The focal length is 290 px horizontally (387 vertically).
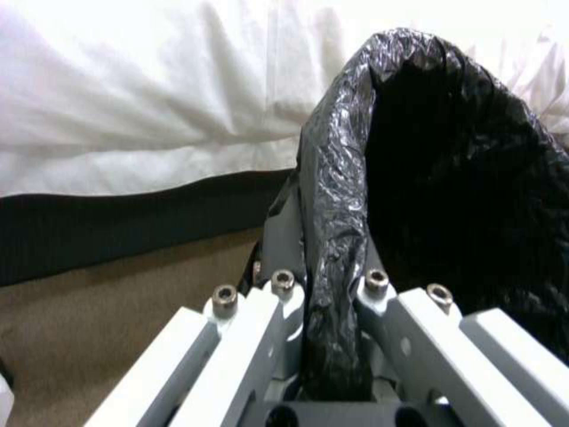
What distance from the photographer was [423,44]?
0.149 m

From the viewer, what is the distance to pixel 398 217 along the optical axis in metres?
0.239

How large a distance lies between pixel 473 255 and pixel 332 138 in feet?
0.628

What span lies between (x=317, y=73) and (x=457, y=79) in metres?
0.123

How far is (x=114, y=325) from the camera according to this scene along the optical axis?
0.492m

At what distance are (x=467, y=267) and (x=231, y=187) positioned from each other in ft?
0.842

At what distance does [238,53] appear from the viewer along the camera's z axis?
0.694ft

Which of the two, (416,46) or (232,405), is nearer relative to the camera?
(232,405)

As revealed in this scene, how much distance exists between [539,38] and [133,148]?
0.632 metres

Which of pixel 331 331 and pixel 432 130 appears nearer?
pixel 331 331

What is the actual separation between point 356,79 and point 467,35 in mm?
332

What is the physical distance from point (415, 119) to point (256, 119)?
0.130 meters

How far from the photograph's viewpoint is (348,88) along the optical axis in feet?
0.376

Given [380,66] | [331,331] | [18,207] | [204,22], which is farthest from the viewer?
[18,207]

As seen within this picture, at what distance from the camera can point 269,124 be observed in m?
0.267

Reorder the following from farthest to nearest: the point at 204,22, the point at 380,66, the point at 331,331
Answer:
the point at 204,22 > the point at 380,66 > the point at 331,331

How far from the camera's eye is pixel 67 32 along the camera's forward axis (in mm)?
154

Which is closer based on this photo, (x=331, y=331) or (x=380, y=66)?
(x=331, y=331)

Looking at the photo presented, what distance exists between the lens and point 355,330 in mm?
88

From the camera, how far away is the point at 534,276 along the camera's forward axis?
207 mm

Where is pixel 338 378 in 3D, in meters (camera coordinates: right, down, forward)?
(0.016, 0.038, 0.086)

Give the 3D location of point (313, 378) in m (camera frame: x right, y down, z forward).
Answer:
(0.009, 0.039, 0.090)

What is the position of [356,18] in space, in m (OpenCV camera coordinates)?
(0.064, -0.127, 0.256)
